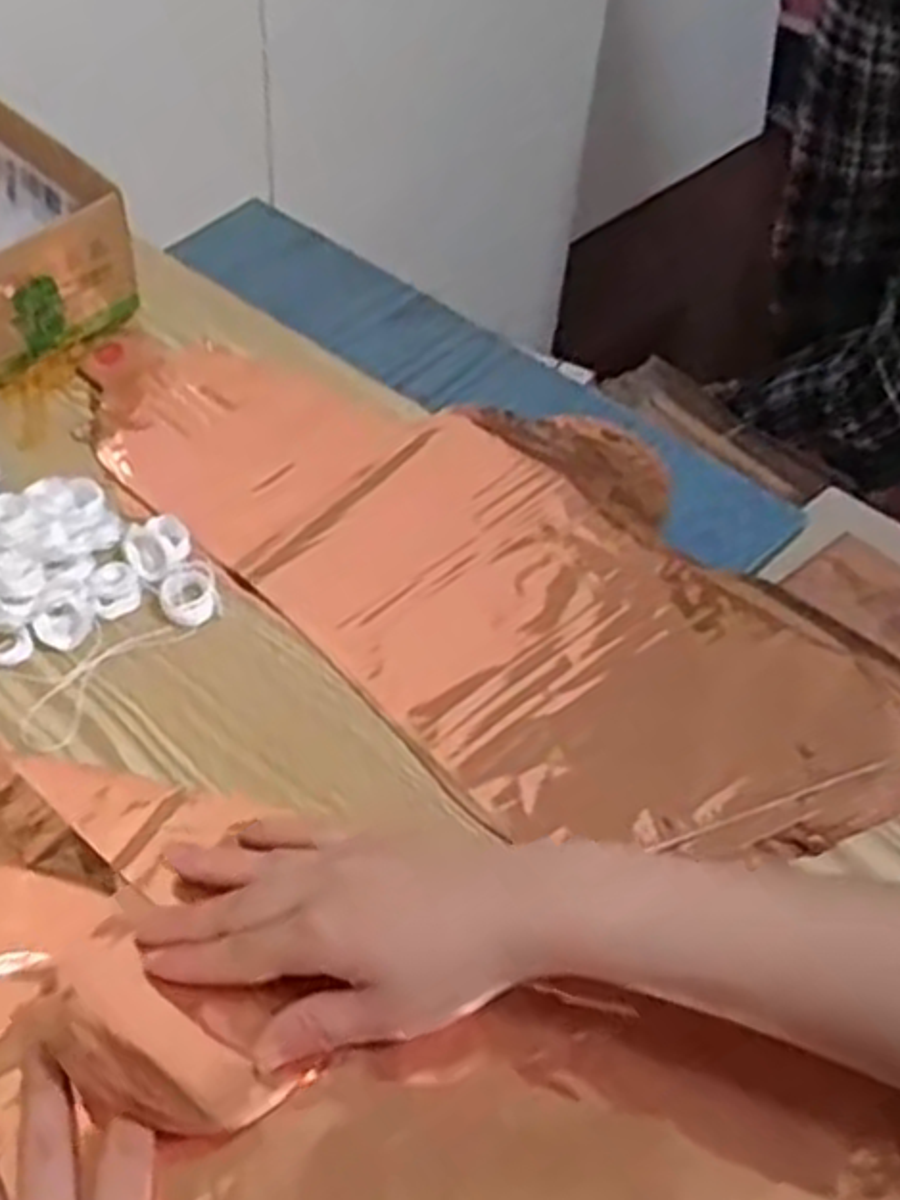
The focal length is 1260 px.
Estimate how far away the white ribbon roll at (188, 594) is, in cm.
56.6
